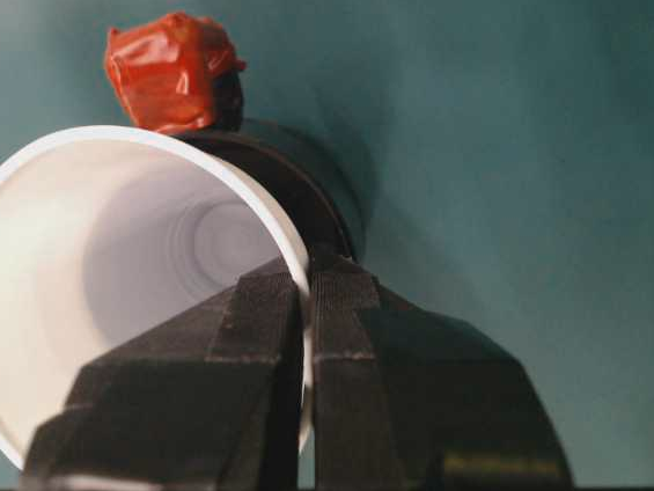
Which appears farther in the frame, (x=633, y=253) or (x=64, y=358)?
(x=633, y=253)

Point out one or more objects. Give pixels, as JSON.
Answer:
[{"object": "plain white tapered paper cup", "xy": [115, 259]}]

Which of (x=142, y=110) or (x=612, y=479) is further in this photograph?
(x=612, y=479)

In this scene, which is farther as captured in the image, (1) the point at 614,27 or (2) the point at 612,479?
(2) the point at 612,479

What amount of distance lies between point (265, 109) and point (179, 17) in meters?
0.065

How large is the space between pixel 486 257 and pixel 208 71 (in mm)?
109

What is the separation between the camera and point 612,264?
0.742ft

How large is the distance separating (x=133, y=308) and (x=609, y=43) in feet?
0.504

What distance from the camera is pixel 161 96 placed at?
0.526ft

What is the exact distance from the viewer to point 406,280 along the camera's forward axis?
23.2 cm

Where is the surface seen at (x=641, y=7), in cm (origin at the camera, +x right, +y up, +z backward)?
(9.1, 6.9, -20.8)

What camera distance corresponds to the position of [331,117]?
0.728 ft

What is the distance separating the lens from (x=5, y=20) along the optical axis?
22.3 centimetres

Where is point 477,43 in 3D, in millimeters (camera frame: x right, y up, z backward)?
(44, 60, -214)

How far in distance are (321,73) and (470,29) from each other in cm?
4.6

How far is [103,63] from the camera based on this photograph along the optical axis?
224mm

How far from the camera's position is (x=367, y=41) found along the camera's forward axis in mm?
216

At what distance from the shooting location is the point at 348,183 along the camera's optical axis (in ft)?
0.740
